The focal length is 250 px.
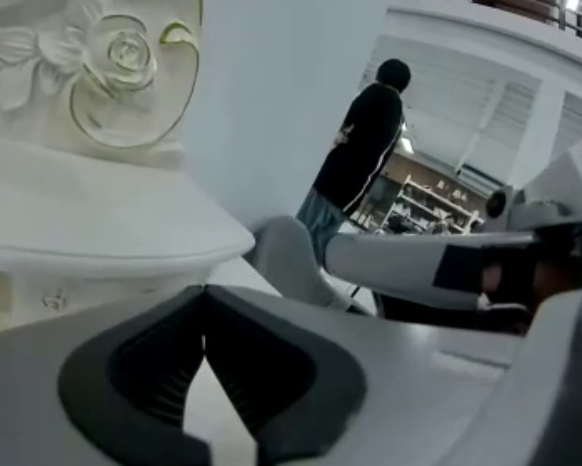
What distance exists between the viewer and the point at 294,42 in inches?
13.11

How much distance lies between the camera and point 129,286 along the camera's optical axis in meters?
0.14

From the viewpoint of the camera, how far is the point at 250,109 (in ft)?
1.12

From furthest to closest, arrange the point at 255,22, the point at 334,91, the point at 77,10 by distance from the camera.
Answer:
the point at 334,91 → the point at 255,22 → the point at 77,10

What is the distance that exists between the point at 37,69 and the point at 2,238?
0.14 metres

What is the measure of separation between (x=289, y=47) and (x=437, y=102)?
412.9 centimetres

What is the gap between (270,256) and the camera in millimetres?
535

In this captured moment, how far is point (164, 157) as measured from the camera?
234 mm

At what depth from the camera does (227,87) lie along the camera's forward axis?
11.18 inches

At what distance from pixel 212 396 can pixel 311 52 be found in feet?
1.60

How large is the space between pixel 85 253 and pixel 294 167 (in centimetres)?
48.9

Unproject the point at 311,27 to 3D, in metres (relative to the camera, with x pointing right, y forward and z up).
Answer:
(0.057, 0.343, 0.333)

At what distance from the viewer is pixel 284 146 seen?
470mm

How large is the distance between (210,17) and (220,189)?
25.7 centimetres

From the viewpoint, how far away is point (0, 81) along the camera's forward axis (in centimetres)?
7.4

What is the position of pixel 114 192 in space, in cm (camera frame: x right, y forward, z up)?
(-12.9, 15.4, 2.4)

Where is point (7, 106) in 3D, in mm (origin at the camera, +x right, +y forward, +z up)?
(-198, 88, 80)

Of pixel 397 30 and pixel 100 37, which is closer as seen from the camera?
pixel 100 37

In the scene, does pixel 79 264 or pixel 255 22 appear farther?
pixel 255 22

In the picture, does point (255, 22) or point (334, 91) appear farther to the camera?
point (334, 91)

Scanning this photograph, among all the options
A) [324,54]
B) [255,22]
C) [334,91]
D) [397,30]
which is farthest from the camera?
[397,30]

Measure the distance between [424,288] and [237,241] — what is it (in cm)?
13.6

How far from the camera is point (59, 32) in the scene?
8.7cm
